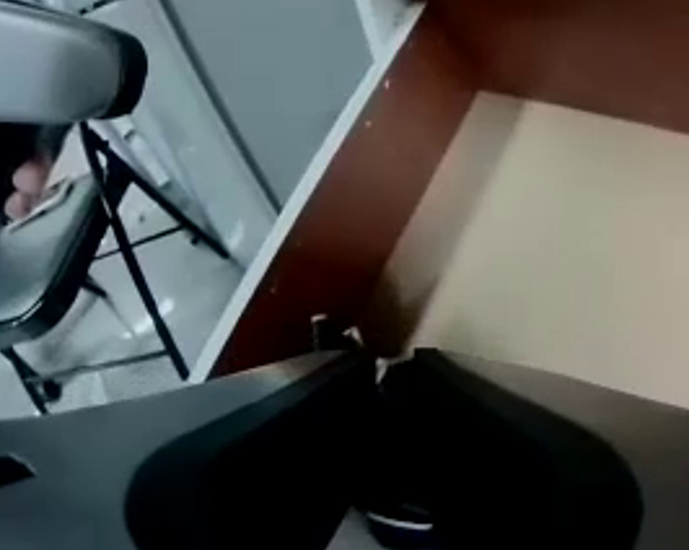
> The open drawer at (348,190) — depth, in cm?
22.7 cm.
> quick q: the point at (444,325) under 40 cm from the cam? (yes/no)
Yes.
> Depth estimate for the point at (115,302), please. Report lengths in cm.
102.4 cm.
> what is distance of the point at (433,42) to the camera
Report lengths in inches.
8.3 in.
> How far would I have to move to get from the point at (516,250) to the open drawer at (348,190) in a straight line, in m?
0.111 m.
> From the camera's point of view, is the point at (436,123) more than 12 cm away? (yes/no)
Yes.
